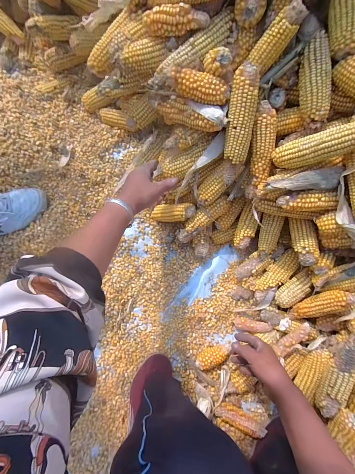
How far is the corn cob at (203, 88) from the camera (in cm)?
39.1
